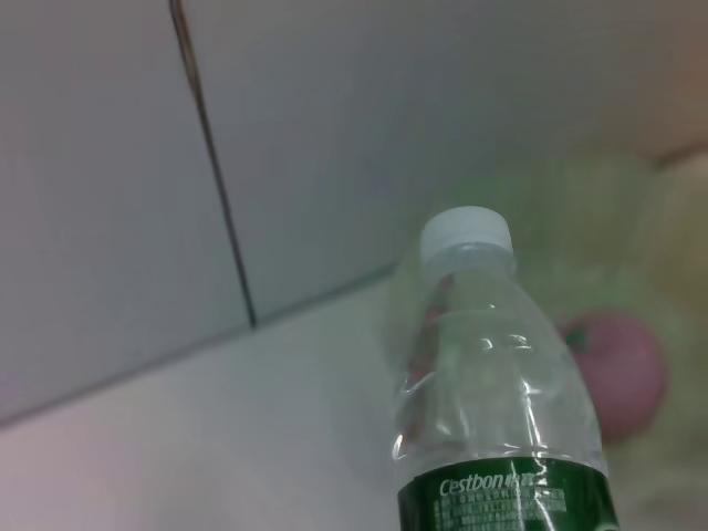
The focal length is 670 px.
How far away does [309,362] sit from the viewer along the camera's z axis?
40.5 cm

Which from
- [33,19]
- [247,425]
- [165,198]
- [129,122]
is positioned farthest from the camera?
[247,425]

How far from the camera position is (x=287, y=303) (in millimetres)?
426

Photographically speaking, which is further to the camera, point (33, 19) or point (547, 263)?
point (547, 263)

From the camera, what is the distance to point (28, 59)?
0.26 meters

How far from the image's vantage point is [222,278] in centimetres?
38.7

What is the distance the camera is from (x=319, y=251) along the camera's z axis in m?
0.41

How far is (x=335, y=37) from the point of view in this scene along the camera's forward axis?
31.1 cm

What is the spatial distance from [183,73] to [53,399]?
8.45 inches

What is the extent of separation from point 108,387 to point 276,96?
204mm

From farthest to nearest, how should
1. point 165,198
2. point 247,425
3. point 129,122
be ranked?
point 247,425, point 165,198, point 129,122

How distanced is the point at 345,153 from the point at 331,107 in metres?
0.03

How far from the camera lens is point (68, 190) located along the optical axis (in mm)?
308

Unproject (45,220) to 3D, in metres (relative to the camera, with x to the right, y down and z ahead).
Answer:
(-0.138, -0.022, 0.313)

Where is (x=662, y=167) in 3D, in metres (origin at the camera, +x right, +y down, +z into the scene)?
(0.229, -0.074, 0.494)

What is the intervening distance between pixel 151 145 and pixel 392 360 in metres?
0.18

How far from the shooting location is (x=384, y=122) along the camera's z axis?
14.09 inches

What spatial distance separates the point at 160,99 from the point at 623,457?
0.28 meters

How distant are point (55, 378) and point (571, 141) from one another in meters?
0.34

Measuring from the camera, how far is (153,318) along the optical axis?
0.38 meters

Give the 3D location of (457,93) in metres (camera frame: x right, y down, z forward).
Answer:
(0.060, -0.095, 0.365)

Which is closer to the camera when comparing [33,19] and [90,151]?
[33,19]

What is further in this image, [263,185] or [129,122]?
[263,185]
